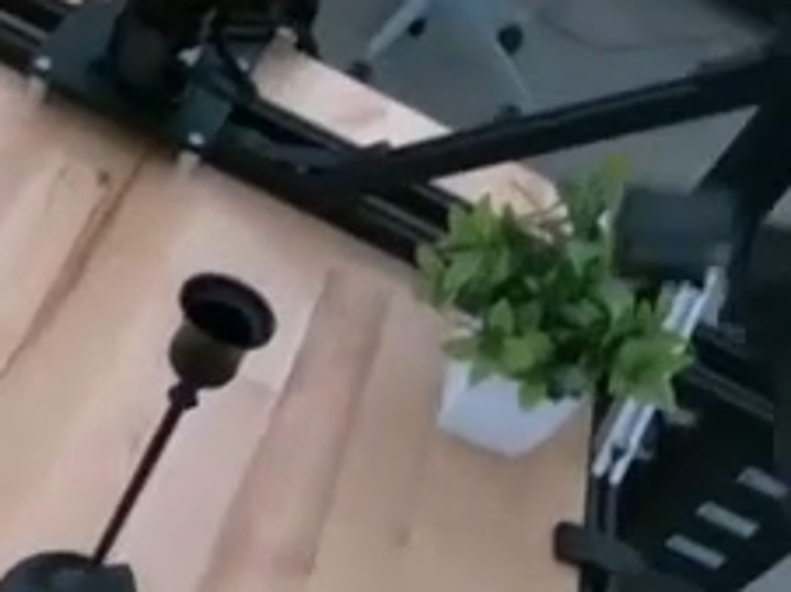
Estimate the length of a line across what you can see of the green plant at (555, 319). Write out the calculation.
Actual span ≈ 11.0 cm
Opposite edges: (521, 208), (580, 399)
Span in the image = sqrt((580 - 521)^2 + (399 - 208)^2) = 200 px
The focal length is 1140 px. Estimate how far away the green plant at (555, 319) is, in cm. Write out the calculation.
Distance = focal length * actual span / span in the image = 1140 * 11.0 / 200 = 62.7 cm
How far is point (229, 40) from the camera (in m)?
0.781
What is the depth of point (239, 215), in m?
0.733
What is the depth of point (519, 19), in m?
3.124
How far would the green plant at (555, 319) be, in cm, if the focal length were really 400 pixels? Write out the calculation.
Distance = focal length * actual span / span in the image = 400 * 11.0 / 200 = 22.0 cm
